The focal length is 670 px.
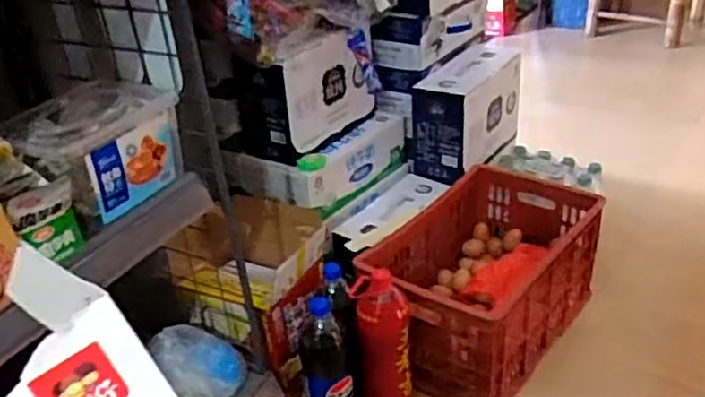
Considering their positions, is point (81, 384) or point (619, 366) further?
point (619, 366)

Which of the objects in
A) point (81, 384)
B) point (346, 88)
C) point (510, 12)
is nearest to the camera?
point (81, 384)

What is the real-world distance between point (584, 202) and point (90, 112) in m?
0.955

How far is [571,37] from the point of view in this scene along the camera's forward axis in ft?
8.277

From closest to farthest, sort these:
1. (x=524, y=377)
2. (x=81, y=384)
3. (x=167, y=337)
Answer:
(x=81, y=384), (x=167, y=337), (x=524, y=377)

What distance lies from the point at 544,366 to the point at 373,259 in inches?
14.87

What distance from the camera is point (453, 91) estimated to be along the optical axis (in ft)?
4.626

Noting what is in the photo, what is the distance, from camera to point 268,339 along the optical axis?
1113 mm

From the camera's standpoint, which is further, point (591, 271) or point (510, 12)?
point (510, 12)

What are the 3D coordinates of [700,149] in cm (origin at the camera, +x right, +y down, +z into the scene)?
(94.2, -13.2, 182.1)

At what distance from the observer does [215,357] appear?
109.4cm

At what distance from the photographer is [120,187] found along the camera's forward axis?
0.846m

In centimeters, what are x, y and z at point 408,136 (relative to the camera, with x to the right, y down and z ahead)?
(12.8, -13.9, 152.4)

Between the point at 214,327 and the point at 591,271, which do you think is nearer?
the point at 214,327

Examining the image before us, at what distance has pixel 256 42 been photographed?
47.15 inches

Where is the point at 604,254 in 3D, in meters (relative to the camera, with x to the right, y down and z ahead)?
(0.552, 0.125, 1.462)

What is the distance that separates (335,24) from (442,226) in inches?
18.91

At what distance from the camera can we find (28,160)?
782 mm

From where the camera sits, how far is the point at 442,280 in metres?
1.408

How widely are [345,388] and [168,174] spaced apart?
0.460 metres

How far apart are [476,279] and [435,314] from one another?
0.271 m

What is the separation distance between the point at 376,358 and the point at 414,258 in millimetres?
327

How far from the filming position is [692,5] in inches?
87.89
